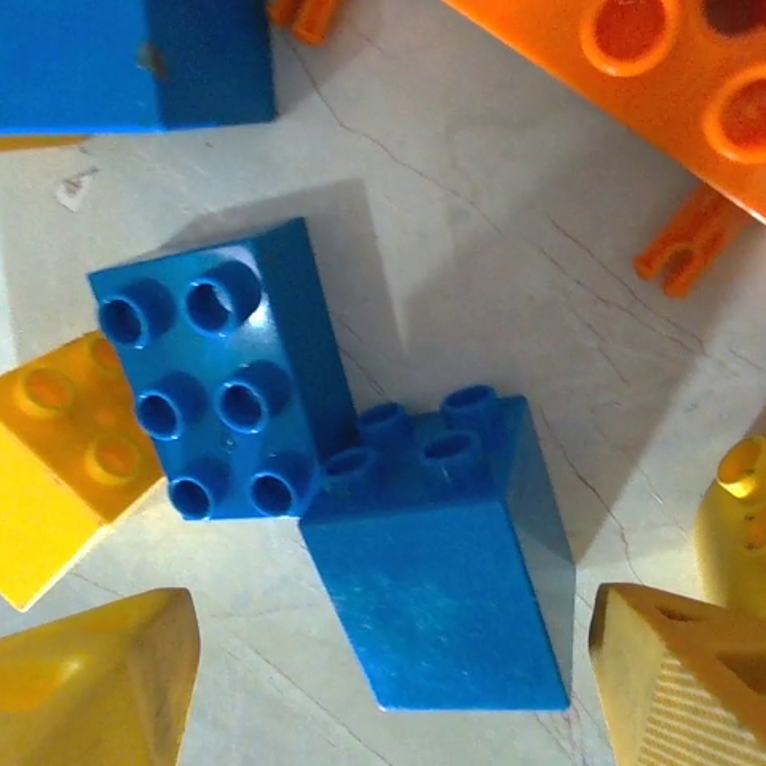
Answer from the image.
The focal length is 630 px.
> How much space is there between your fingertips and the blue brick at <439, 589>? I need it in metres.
0.010 m
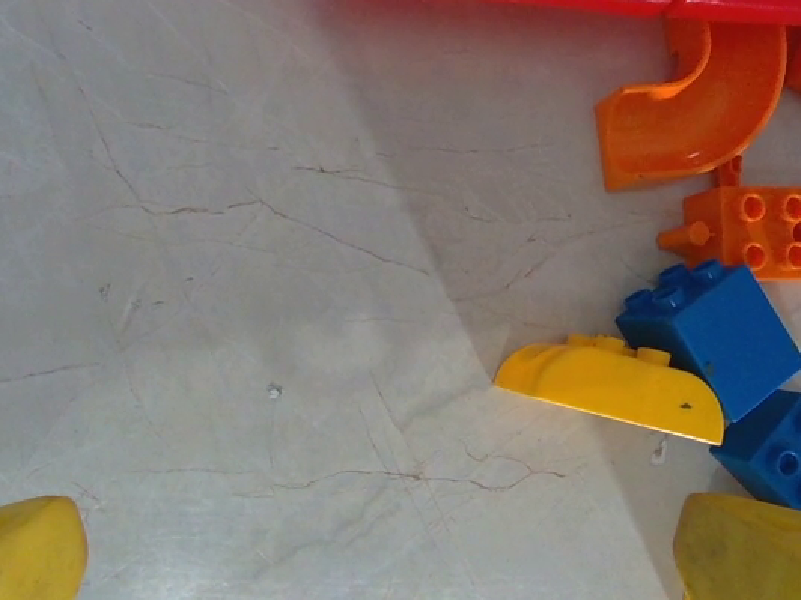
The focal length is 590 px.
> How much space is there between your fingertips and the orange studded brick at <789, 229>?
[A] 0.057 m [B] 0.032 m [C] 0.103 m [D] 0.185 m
D
